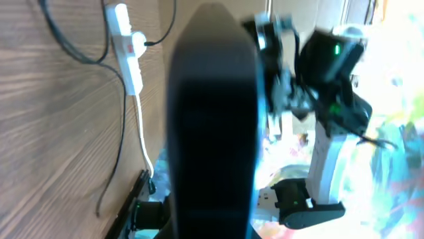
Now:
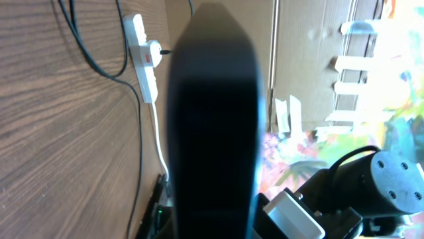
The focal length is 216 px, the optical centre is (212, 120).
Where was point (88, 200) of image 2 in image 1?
[51, 184]
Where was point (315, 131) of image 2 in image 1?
[305, 134]
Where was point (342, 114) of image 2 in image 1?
hidden
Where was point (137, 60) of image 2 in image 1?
[119, 49]
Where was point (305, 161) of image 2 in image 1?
[295, 165]
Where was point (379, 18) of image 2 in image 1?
[370, 23]
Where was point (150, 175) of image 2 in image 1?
[131, 169]
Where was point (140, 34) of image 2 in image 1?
[123, 24]
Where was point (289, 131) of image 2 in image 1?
[280, 133]
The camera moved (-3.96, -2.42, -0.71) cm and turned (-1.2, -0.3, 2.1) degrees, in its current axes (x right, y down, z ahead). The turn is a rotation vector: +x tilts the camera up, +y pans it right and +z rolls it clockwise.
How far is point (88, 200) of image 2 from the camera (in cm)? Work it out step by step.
Same point in image 1: (51, 184)
Lens distortion: small
With the camera's turn undone = (51, 184) rotated by (1.2, 0.3, -2.1) degrees = (56, 185)
Disparity in x = 56 - 88 = -32 px
Pixels from centre = 56 - 212 = -156 px
Depth = (focal length * move right - pixels from centre * move ahead) / disparity = (216 * (-3.96) - (-156) * (-0.71)) / (-32) = (-855.36 - 110.76) / (-32) = -966.12 / (-32) = 30.2 cm
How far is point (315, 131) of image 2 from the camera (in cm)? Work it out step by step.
Same point in image 1: (305, 134)
Lens distortion: small
With the camera's turn undone = (305, 134) rotated by (1.2, 0.3, -2.1) degrees = (307, 126)
Disparity in x = 307 - 315 = -8 px, too small to triangulate
Depth by eye ≈ 107.9 cm
